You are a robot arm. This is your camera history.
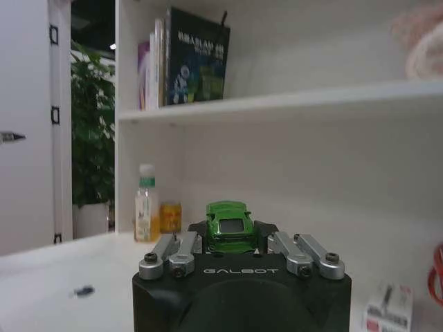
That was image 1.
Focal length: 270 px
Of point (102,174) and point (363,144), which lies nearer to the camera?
For point (102,174) versus point (363,144), closer to the camera is point (363,144).
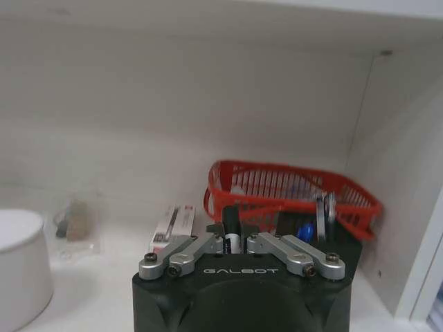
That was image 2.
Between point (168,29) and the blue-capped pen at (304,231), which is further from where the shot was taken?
Ranking the blue-capped pen at (304,231) and point (168,29) by depth, the farther comes out as point (168,29).
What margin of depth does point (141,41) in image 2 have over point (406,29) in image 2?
The depth offset of point (141,41) in image 2 relative to point (406,29) in image 2 is 203 millimeters.
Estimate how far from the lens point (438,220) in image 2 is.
Point (438,220) in image 2 has a depth from the camera of 294 millimeters.
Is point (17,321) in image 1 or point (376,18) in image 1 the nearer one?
Checking point (17,321) in image 1 against point (376,18) in image 1, the one with less depth is point (17,321) in image 1.
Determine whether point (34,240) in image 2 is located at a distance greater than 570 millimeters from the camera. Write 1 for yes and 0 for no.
0
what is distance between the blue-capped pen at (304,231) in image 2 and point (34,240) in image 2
The distance from the blue-capped pen at (304,231) in image 2 to point (34,240) in image 2 is 271 millimeters.
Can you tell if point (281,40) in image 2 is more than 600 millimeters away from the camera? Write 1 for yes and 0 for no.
0
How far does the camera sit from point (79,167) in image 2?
Relative to the camera, point (79,167) in image 2 sits at a depth of 563 millimeters.
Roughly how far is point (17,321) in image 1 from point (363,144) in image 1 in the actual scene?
Measured point to point, point (17,321) in image 1 and point (363,144) in image 1 are 654 millimeters apart.
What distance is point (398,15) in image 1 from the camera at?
Looking through the camera, point (398,15) in image 1 is about 494 millimeters away.
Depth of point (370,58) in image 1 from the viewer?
Point (370,58) in image 1 appears at a camera distance of 528 millimeters.
